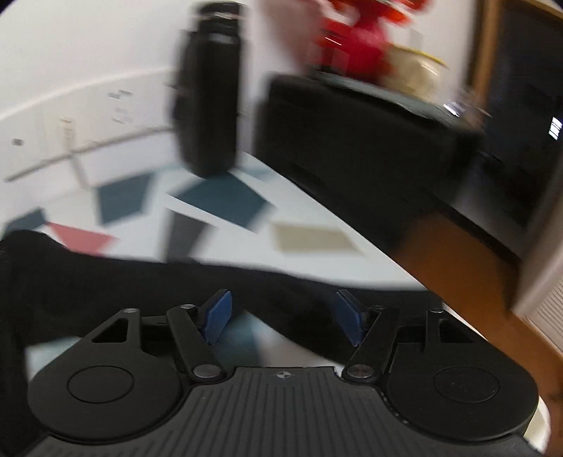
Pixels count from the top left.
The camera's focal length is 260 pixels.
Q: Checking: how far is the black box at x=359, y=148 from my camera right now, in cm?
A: 27.6 centimeters.
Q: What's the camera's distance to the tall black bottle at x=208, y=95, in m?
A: 0.281 meters.
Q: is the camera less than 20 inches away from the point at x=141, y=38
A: Yes.
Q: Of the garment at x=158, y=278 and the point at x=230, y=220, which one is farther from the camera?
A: The point at x=230, y=220.
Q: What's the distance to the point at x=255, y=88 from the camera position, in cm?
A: 38.4 centimeters.
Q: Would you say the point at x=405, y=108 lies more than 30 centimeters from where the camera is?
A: No.
